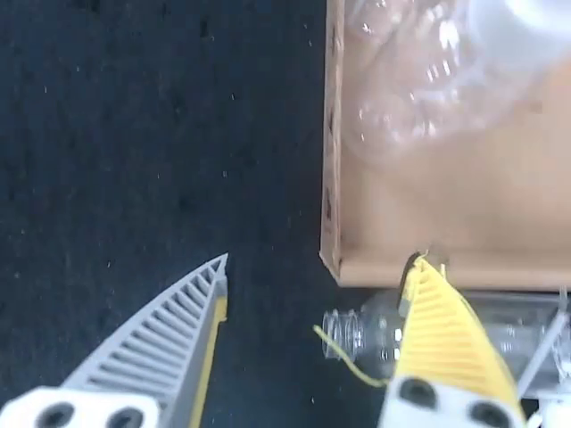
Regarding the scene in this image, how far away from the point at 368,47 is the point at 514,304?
130mm

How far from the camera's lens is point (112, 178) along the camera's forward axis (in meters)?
0.197

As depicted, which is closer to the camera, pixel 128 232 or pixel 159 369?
pixel 159 369

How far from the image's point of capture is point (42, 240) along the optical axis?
0.196 meters

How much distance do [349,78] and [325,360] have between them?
0.134m

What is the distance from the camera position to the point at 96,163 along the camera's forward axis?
198 millimetres

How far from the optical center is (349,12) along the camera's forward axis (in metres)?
0.195

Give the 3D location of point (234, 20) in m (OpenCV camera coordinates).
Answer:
(-0.021, -0.094, 0.202)

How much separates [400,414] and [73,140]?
0.187m

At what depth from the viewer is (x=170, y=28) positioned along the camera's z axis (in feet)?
0.660

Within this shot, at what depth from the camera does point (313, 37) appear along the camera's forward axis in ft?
0.663

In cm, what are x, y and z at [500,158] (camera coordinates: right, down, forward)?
(10.4, -2.4, 18.7)

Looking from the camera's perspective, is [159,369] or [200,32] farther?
[200,32]

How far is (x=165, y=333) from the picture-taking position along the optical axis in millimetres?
97

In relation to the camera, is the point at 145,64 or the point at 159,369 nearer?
the point at 159,369

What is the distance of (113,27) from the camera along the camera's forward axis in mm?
201

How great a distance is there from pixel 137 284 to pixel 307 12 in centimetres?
15.8

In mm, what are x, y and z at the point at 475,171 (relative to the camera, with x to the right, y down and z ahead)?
(90, -17, 184)

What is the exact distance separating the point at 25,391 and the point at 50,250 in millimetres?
68

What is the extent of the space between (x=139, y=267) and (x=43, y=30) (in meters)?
0.126

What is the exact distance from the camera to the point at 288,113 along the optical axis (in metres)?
0.200
